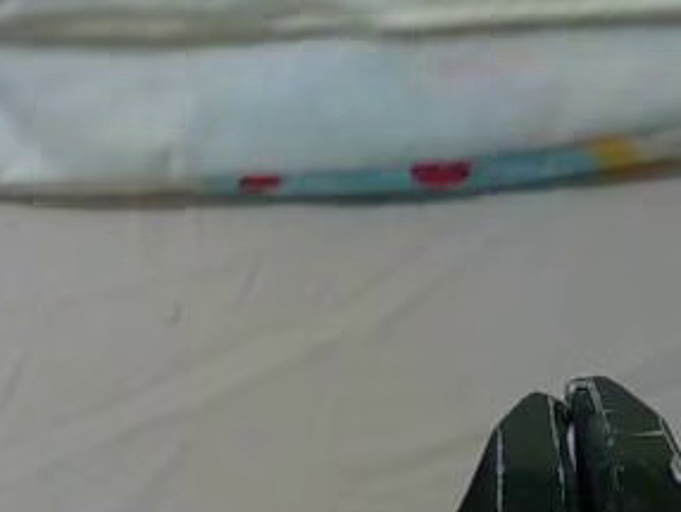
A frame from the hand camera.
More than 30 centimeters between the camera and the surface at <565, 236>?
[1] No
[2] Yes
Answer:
1
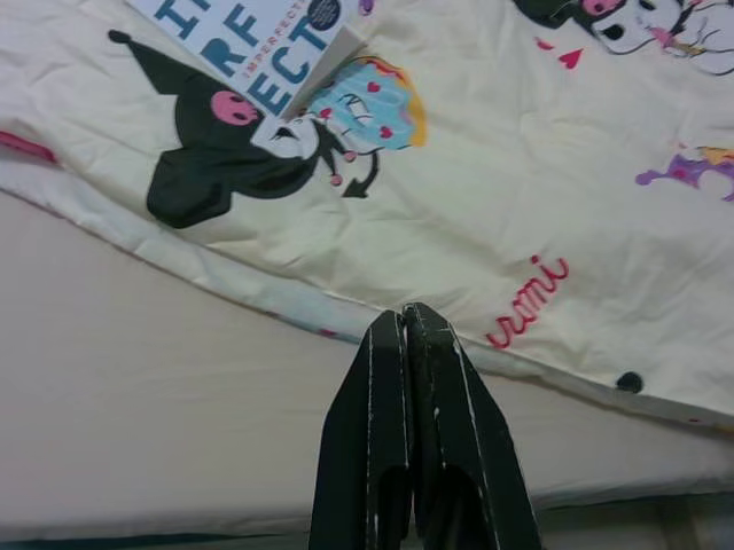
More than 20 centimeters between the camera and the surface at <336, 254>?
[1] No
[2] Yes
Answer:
2
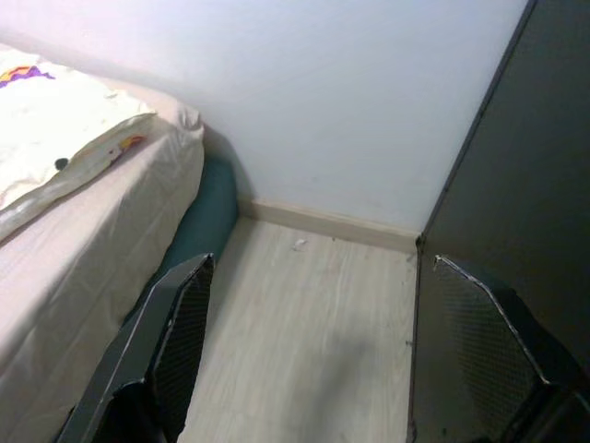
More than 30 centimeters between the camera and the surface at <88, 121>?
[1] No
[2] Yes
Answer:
2
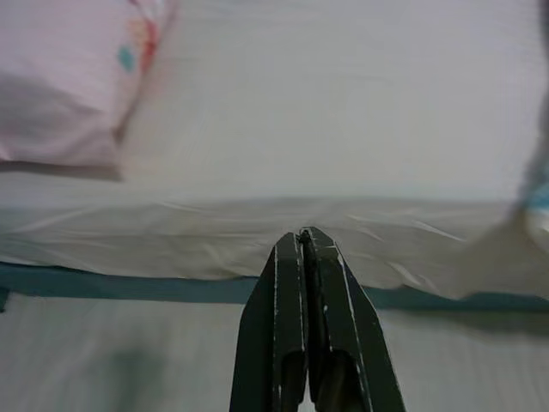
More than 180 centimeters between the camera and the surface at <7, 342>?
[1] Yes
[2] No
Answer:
2
